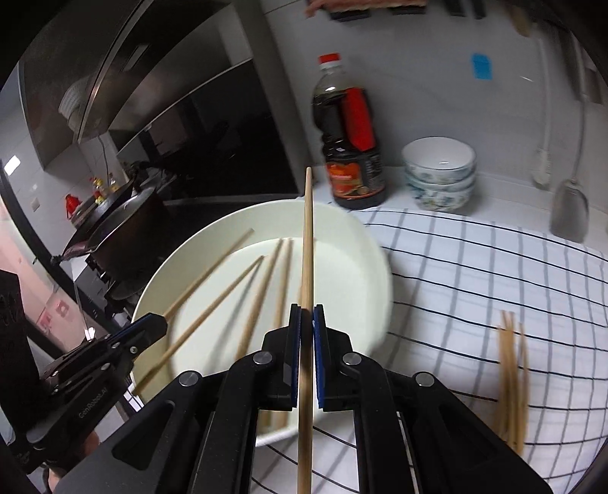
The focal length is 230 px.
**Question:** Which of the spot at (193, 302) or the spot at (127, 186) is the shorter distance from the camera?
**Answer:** spot at (193, 302)

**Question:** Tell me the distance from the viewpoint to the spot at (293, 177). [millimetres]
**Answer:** 433

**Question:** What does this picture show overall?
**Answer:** A black gripper works in a kitchen, holding a wooden stick upright over a checked surface, with more sticks, a pale round dish, a dark bottle and stacked bowls around it.

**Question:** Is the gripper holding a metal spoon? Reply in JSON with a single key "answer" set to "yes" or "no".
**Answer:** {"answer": "no"}

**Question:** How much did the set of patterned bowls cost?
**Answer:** Can't tell from the photo.

